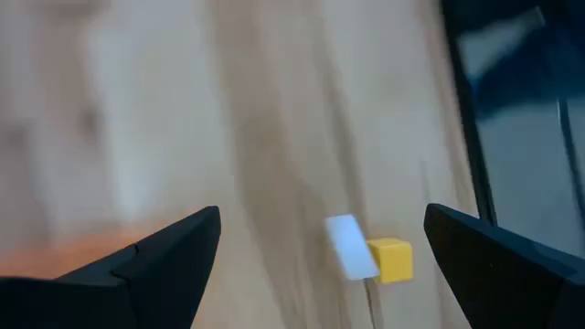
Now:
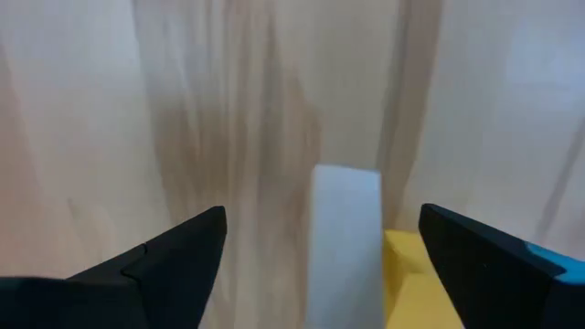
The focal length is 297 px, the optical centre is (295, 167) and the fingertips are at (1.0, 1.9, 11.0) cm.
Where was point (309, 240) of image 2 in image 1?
[335, 252]
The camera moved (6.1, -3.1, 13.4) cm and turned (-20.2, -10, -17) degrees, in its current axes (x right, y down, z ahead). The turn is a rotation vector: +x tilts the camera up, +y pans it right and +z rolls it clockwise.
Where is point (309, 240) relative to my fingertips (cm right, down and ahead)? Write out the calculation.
In image 1: (335, 252)
Lens distortion: small
With the camera's turn undone = (335, 252) rotated by (20.2, 10, 17) degrees = (375, 163)
Parallax in y = 163 - 240 = -77 px
Pixels from centre = 163 - 167 = -4 px
Depth = (focal length * move down - pixels from centre * move ahead) / parallax = (297 * (-3.1) - (-4) * 13.4) / (-77) = (-920.7 - (-53.6)) / (-77) = -867.1 / (-77) = 11.3 cm
Right of the camera = (x - centre x) * depth / focal length = (309 - 295) * 11.3 / 297 = 0.5 cm
Down from the camera = (y - centre y) * depth / focal length = (240 - 167) * 11.3 / 297 = 2.8 cm
From the fingertips = (right, down, depth) - fingertips = (0.5, 2.8, 11.3) - (1.0, 1.9, 11.0) = (-0.5, 0.9, 0.3) cm
Is that point where the fingertips would close? yes
